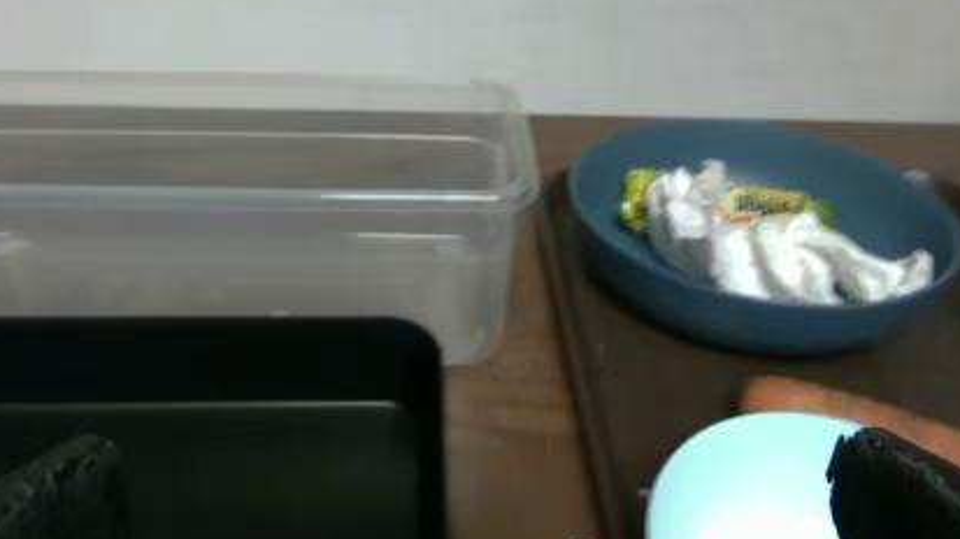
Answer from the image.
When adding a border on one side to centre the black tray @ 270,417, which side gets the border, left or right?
Left
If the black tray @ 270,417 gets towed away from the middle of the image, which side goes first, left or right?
Left
